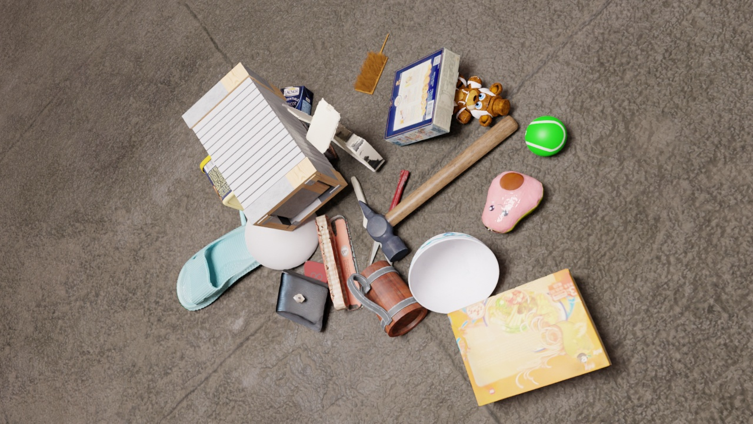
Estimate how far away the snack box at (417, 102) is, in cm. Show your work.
Edges: (430, 54), (415, 142)
Physical span ≈ 16.2 cm
Apparent span = √((430 - 415)² + (142 - 54)²) = 89 px
Focal length ≈ 540 px
Depth = focal length × physical span / apparent span = 540 × 16.2 / 89 = 98.3 cm
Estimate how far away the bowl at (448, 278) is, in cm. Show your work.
Edges: (408, 273), (499, 273)
Physical span ≈ 14.9 cm
Apparent span = 499 - 408 = 91 px
Depth = focal length × physical span / apparent span = 540 × 14.9 / 91 = 88.4 cm
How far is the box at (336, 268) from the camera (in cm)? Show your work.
Edges: (329, 218), (350, 310)
Physical span ≈ 17.4 cm
Apparent span = √((350 - 329)² + (310 - 218)²) = 94 px
Depth = focal length × physical span / apparent span = 540 × 17.4 / 94 = 100.0 cm
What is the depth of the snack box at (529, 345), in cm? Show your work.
Edges: (463, 362), (591, 316)
Physical span ≈ 20.5 cm
Apparent span = √((591 - 463)² + (362 - 316)²) = 136 px
Depth = focal length × physical span / apparent span = 540 × 20.5 / 136 = 81.4 cm
